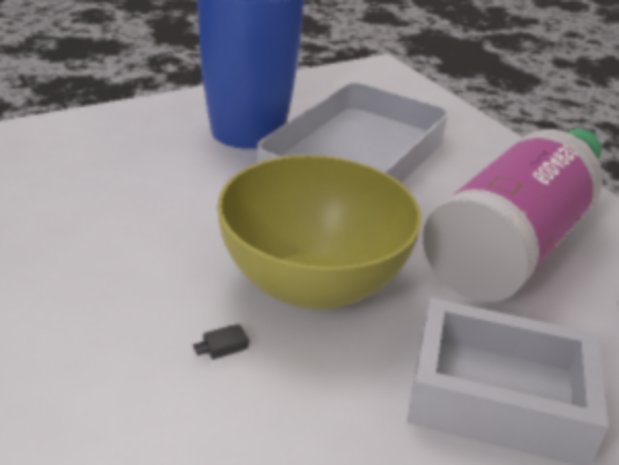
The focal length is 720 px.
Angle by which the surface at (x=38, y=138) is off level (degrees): 0 deg
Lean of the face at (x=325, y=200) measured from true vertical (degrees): 29 deg
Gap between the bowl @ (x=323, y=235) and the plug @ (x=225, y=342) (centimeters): 2 cm
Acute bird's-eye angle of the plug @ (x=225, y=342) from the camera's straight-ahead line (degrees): 60 deg
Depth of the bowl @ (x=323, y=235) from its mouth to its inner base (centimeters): 5 cm
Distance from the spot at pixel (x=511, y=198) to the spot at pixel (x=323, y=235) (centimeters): 12 cm
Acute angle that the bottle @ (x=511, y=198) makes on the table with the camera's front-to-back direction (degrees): 35 deg
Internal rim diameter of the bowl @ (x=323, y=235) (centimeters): 11 cm
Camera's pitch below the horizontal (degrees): 36 deg
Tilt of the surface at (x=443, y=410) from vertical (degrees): 0 deg
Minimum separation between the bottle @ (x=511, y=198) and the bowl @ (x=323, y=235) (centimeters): 1 cm
